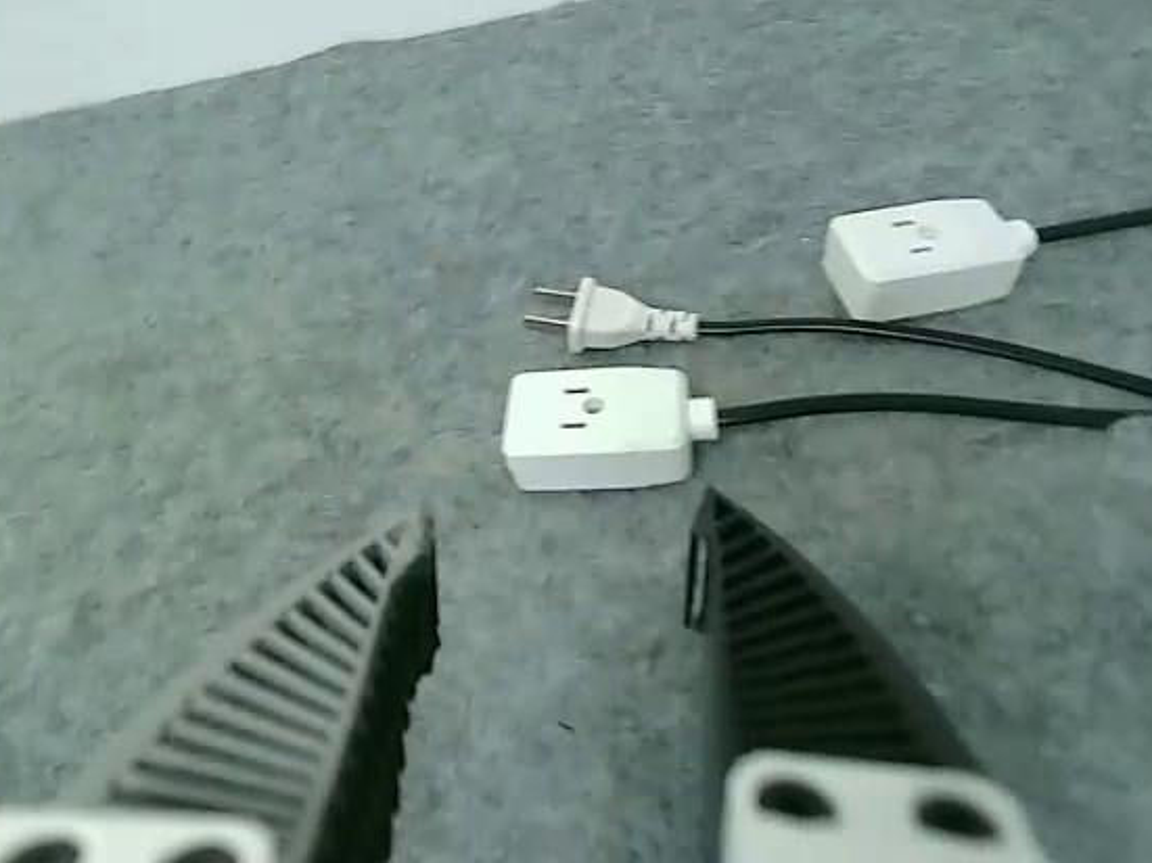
**Question:** How wide does the boxy white socket at pixel x=594, y=429 measure? Measure in millimetres.
**Answer:** I'd estimate 34 millimeters.

**Question:** Sanity check: how long is the boxy white socket at pixel x=594, y=429 really? Measure in millimetres.
**Answer:** close to 59 millimeters

**Question:** When you look at this picture and think about how far things are from the camera, which would you say is nearer, the boxy white socket at pixel x=594, y=429 or the plug at pixel x=594, y=310?
**Answer:** The boxy white socket.

